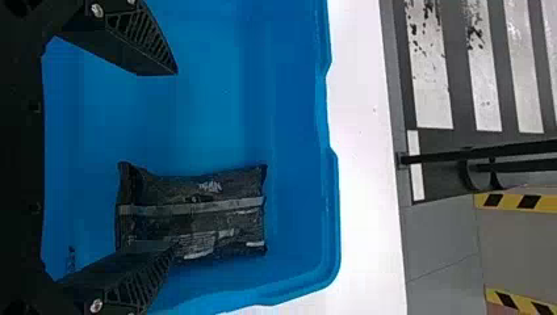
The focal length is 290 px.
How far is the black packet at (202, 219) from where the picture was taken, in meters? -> 0.226
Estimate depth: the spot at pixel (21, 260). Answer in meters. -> 0.089
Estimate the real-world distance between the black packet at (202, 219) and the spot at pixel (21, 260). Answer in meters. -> 0.140
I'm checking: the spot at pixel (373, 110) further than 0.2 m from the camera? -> Yes.
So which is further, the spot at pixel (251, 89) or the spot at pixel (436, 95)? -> spot at pixel (436, 95)
